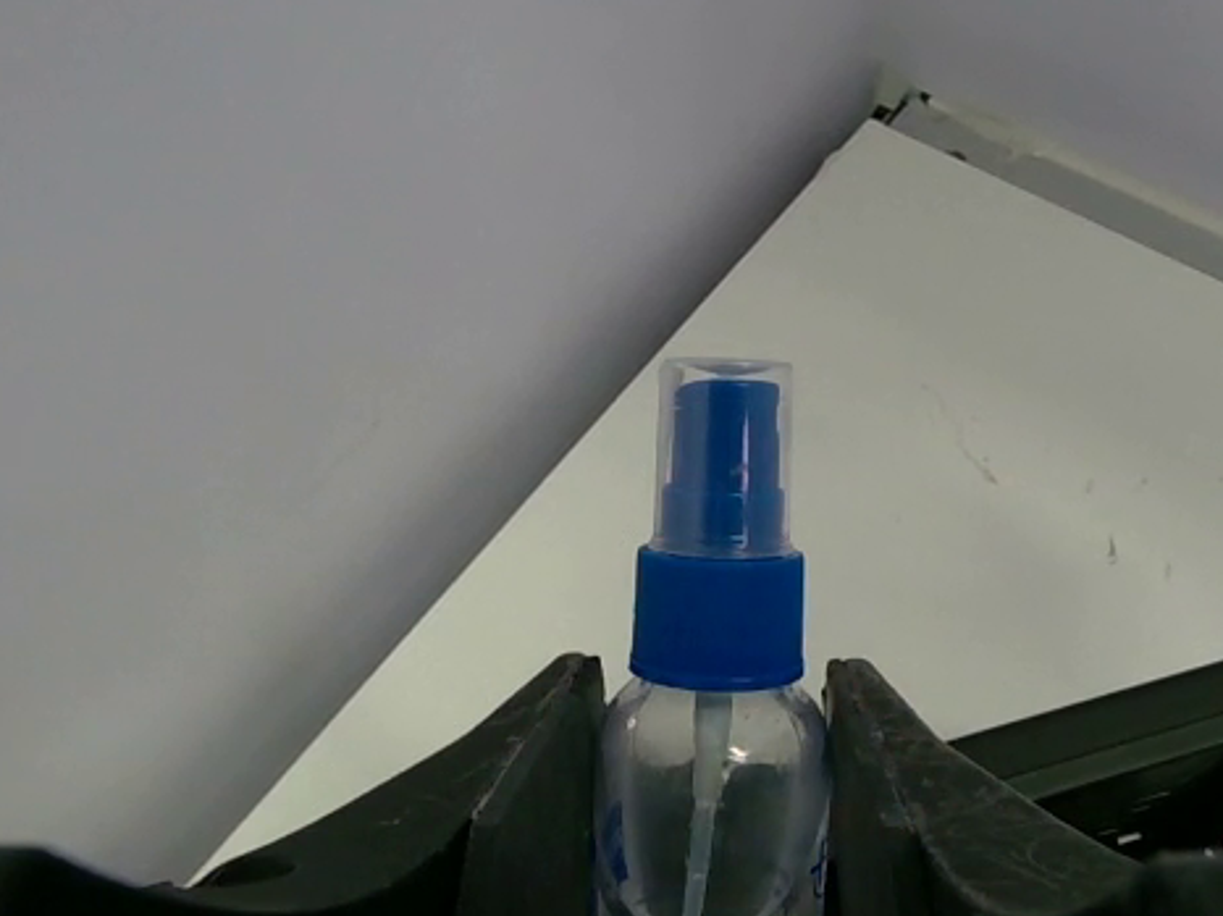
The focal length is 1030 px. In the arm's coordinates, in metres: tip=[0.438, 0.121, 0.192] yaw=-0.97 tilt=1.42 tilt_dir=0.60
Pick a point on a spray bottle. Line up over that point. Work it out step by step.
Spray bottle: at (709, 612)
Where the gripper would land: (714, 678)
Gap right in the image ~ 0.000 m
Gap up in the image ~ -0.004 m
Image right, in the arm's axes = (cos(yaw), sin(yaw)) = (cos(-0.97), sin(-0.97)) = (0.565, -0.825)
Image up, in the arm's axes = (-sin(yaw), cos(yaw)) = (0.825, 0.565)
Move = gap right * image right + gap up * image up = 0.000 * (0.565, -0.825) + (-0.004) * (0.825, 0.565) = (-0.003, -0.002) m
Goal = tip + move = (0.438, 0.121) + (-0.003, -0.002) = (0.435, 0.119) m
Distance to move = sqrt((-0.003)**2 + (-0.002)**2) = 0.004 m
Lined up before moving (within 0.02 m)? 0.004 < 0.02, so yes
